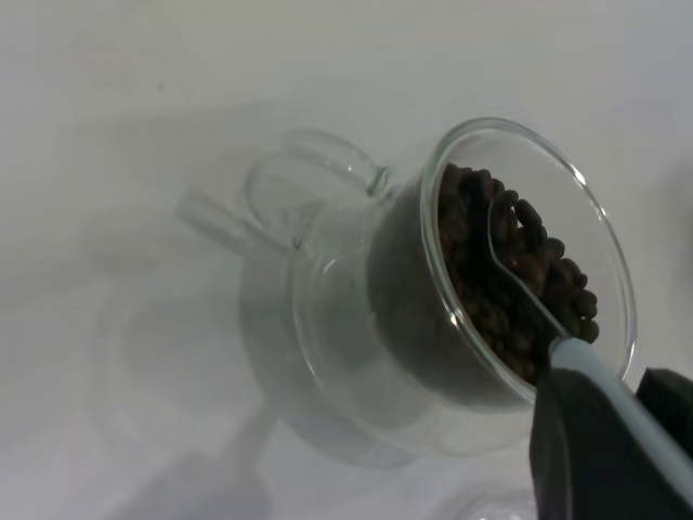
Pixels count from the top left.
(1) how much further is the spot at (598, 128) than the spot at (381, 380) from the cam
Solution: 18.1 cm.
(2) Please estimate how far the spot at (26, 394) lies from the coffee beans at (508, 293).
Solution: 13.6 cm.
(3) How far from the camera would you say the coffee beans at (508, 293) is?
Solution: 19.3 cm.
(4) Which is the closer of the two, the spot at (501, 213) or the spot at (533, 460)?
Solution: The spot at (533, 460).
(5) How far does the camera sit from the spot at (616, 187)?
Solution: 41.2 cm.
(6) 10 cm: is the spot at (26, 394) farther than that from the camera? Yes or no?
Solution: Yes.
